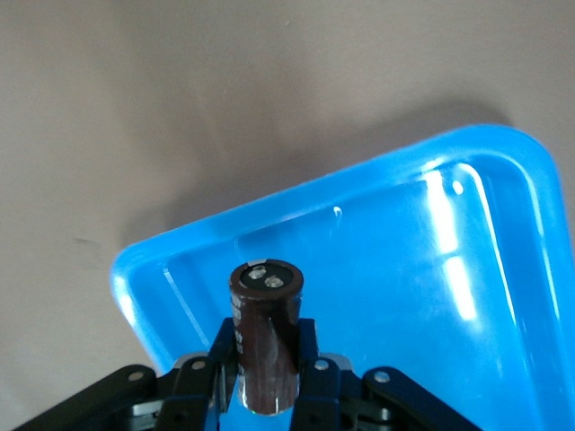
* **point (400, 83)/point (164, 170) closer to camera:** point (400, 83)
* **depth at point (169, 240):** 20.4 centimeters
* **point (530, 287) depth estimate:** 19.3 centimeters
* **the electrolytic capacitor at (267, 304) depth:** 12.2 centimeters
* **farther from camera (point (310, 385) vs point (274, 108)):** point (274, 108)
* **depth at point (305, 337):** 14.0 centimeters
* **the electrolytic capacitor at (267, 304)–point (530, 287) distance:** 15.9 centimeters
